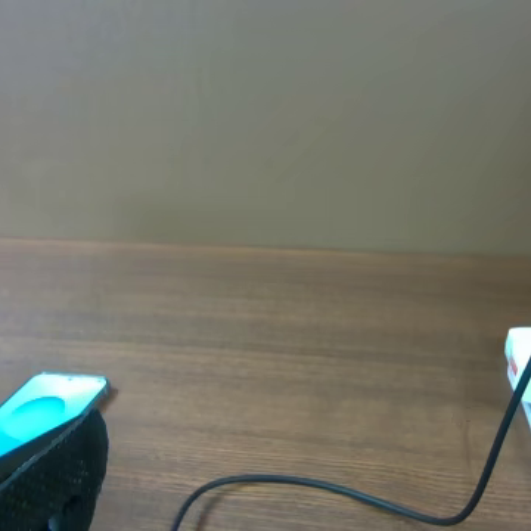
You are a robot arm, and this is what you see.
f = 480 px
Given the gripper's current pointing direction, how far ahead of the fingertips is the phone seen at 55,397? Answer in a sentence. Projected onto the approach axis, the distance from the fingertips to the phone seen at 55,397 comes to 8.5 in.
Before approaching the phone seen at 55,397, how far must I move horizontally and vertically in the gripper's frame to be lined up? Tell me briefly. It's 8.6 in to the left and 6.9 in down.
